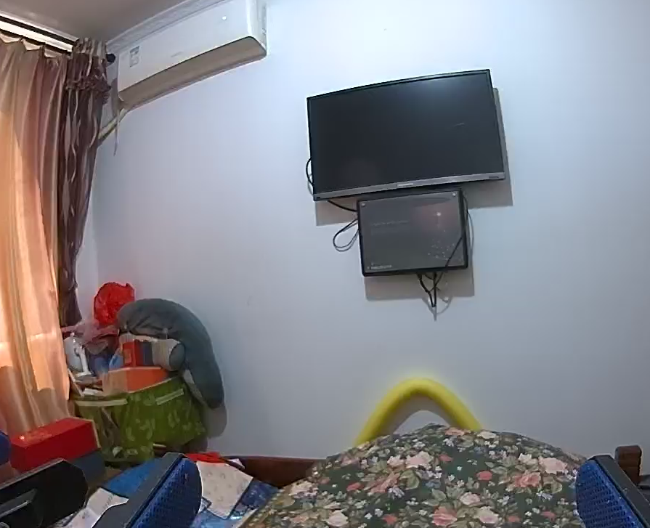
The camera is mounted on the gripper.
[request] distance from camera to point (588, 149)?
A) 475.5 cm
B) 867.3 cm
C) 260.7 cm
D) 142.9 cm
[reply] D
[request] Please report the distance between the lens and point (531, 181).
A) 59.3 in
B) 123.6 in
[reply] A
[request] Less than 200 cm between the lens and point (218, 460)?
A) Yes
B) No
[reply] A
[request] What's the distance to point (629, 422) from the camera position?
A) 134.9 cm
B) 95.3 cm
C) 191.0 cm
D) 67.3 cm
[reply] A
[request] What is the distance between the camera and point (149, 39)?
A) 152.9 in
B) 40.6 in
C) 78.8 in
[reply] C
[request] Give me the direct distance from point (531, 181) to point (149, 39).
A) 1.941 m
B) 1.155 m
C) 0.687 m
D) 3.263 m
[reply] A
